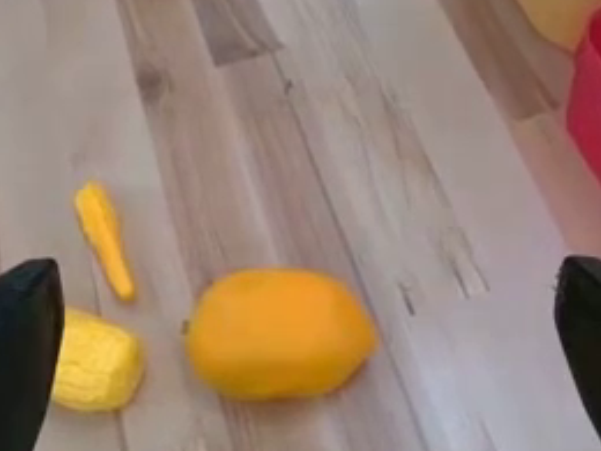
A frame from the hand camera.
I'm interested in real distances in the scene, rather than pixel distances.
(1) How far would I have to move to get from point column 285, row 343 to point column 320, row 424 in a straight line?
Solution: 5.5 centimetres.
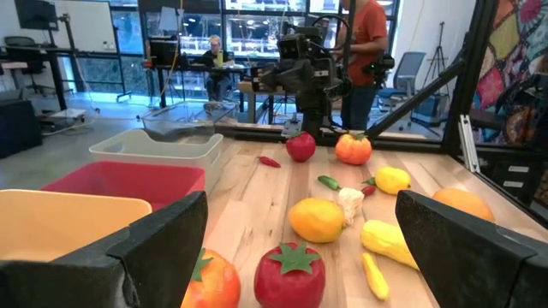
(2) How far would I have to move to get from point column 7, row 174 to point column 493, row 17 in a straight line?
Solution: 342.0 centimetres.
